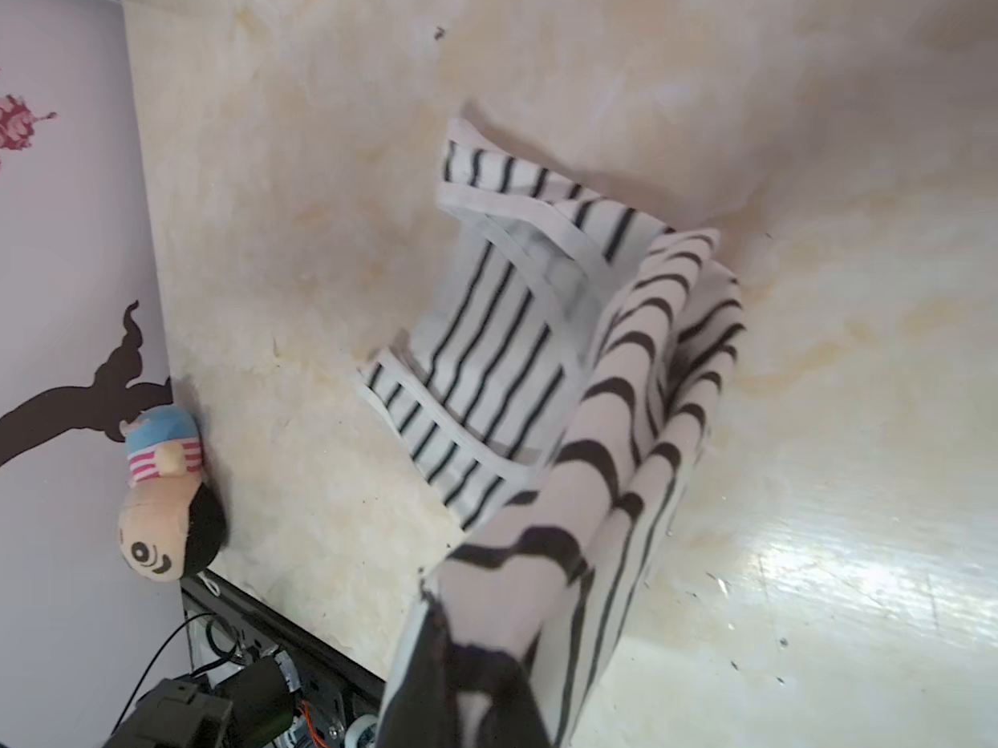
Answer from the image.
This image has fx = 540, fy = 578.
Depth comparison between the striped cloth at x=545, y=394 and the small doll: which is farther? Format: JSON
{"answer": "small doll"}
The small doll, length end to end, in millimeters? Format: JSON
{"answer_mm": 165}
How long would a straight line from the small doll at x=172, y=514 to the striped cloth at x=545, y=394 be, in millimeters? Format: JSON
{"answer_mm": 462}
